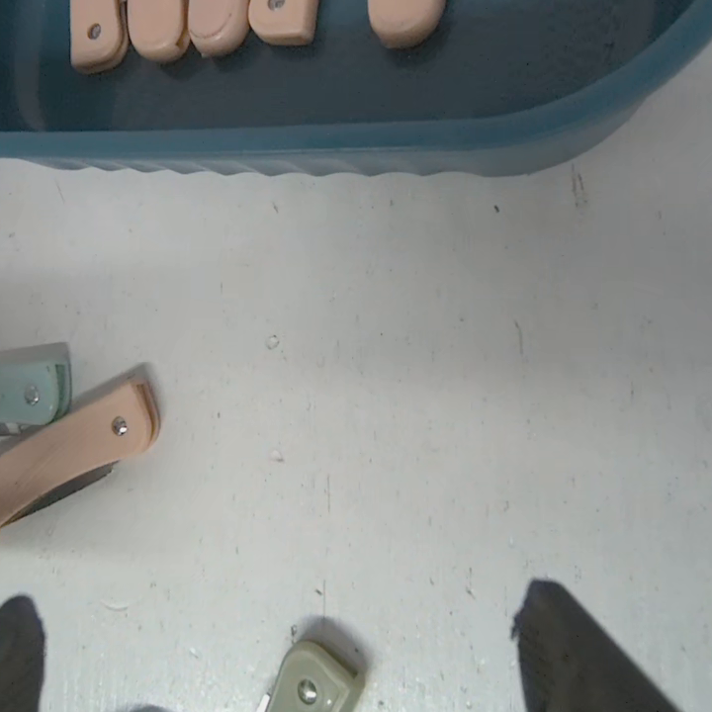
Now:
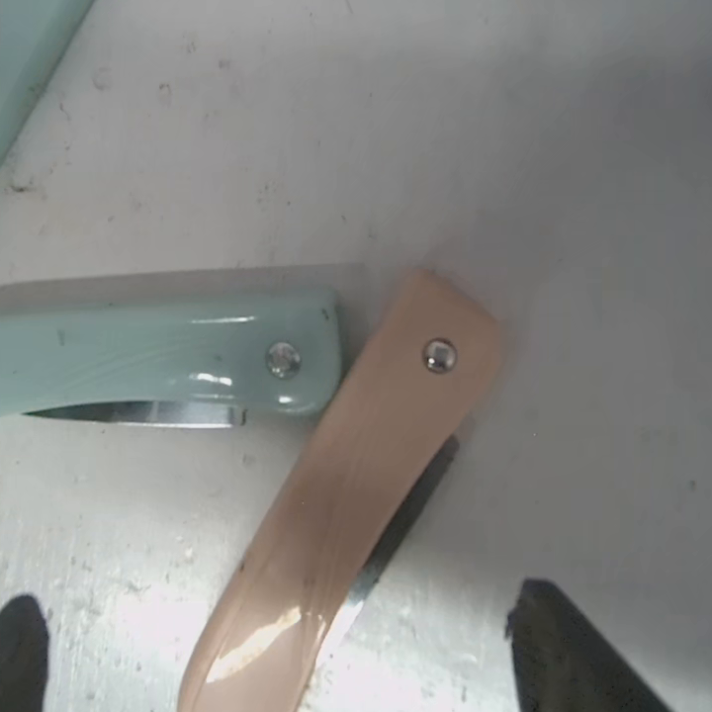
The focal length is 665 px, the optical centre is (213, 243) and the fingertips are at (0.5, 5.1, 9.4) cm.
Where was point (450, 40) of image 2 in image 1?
[108, 211]
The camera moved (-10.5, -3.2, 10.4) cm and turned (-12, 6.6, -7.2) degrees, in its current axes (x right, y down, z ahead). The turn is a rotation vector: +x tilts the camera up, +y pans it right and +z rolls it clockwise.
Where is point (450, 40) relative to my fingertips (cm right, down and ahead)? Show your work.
Same point in image 1: (108, 211)
Lens distortion: small
Corrected for the turn = (108, 211) rotated by (12, -6.6, 7.2) degrees = (37, 46)
Shift in x = 37 − 450 = -413 px
Pixels from centre = 37 − 213 = -176 px
Depth = (focal length × move right − pixels from centre × move ahead) / shift = (665 × (-10.5) − (-176) × 10.4) / (-413) = (-6982.5 − (-1830.4)) / (-413) = -5152.1 / (-413) = 12.5 cm
Right of the camera ≈ 4.4 cm
Down from the camera ≈ -3.6 cm
From the fingertips = (right, down, depth) − fingertips = (4.4, -3.6, 12.5) − (0.5, 5.1, 9.4) = (3.9, -8.7, 3.1) cm
If I closed now, would that point be between the fingertips? no
